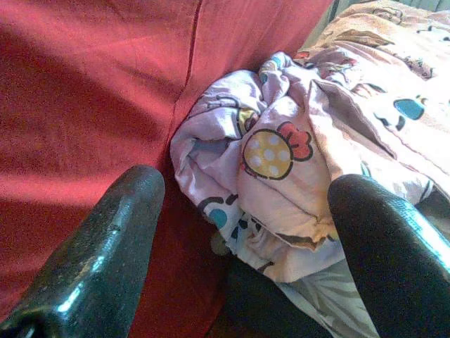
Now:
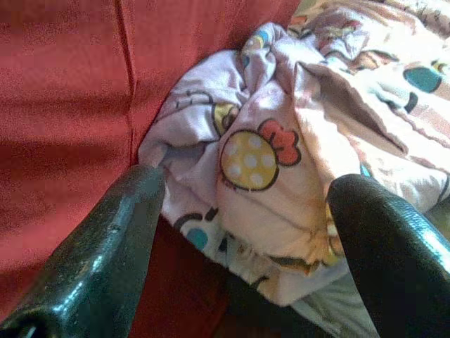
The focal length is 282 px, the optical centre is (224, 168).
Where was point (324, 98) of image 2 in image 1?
[331, 111]
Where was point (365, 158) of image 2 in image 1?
[364, 159]
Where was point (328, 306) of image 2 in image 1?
[323, 296]
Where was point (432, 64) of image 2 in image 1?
[417, 97]
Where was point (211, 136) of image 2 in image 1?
[234, 134]
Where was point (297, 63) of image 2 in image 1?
[312, 80]
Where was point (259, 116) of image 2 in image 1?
[278, 119]
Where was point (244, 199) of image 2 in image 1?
[262, 185]
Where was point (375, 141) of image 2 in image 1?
[371, 147]
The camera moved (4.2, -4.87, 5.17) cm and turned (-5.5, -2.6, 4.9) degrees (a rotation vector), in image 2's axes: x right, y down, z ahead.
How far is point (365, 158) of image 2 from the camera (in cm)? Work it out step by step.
In image 1: (364, 159)
Lens distortion: small
Without the rotation = (364, 159) rotated by (5.5, 2.6, -4.9) degrees = (379, 118)
Parallax in y = 118 − 158 = -40 px
Pixels from centre = 118 − 168 = -50 px
Depth = (focal length × move down − pixels from centre × move ahead) ÷ parallax = (282 × (-4.87) − (-50) × 5.17) ÷ (-40) = (-1373.34 − (-258.5)) ÷ (-40) = -1114.84 ÷ (-40) = 27.9 cm
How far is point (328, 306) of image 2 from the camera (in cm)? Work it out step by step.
In image 1: (323, 296)
Lens distortion: small
Without the rotation = (323, 296) rotated by (5.5, 2.6, -4.9) degrees = (343, 257)
Parallax in y = 257 − 306 = -49 px
Pixels from centre = 257 − 168 = 89 px
Depth = (focal length × move down − pixels from centre × move ahead) ÷ parallax = (282 × (-4.87) − 89 × 5.17) ÷ (-49) = (-1373.34 − 460.13) ÷ (-49) = -1833.47 ÷ (-49) = 37.4 cm
